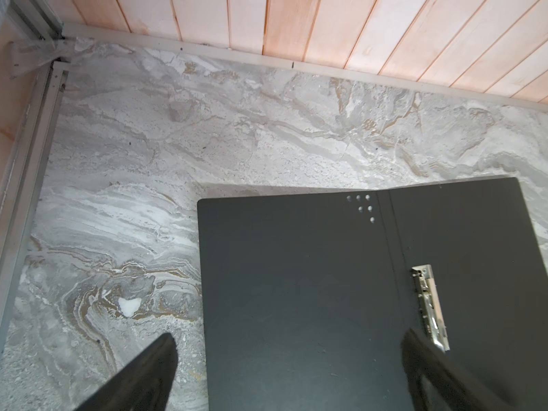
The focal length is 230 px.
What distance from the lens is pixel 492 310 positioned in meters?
0.296

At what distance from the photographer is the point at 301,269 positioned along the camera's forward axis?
277 millimetres

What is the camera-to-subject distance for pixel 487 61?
36.6cm

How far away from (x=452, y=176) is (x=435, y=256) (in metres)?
0.127

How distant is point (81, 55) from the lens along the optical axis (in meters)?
0.308

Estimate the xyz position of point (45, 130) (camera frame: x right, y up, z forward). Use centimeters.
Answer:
(-26.0, 8.0, 28.1)

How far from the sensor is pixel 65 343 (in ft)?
0.760

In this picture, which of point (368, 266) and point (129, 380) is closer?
point (129, 380)

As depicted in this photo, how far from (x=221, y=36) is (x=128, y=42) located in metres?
0.122

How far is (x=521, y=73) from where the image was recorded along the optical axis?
0.383 meters

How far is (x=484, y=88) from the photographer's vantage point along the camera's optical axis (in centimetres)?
41.5

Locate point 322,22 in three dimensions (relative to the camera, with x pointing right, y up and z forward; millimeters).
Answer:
(69, 237, 323)

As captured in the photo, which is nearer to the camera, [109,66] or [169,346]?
[169,346]

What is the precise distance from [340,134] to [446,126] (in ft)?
0.624

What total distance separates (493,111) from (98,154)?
60.7 cm

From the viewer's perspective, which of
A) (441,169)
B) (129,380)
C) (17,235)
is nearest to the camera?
(129,380)

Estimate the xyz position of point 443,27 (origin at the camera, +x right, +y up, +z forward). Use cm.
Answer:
(24.4, 23.8, 32.2)

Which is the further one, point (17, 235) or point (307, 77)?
point (307, 77)

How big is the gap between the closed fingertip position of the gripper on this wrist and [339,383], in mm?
219

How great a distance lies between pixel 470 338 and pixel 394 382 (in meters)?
0.124

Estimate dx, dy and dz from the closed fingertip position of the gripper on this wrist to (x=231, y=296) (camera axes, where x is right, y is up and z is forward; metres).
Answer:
(-0.052, -0.042, 0.167)

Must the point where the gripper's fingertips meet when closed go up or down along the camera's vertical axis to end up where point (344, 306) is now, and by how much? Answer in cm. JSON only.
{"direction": "down", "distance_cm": 6.1}

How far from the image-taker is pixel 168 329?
24.5cm

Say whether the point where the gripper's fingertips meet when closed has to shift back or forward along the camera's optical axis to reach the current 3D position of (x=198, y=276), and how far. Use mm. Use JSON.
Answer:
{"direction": "forward", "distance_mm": 169}

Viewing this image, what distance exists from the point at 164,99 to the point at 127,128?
0.056 metres

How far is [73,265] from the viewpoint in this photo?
24.9 centimetres

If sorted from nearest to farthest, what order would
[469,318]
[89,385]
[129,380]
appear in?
[129,380] < [89,385] < [469,318]
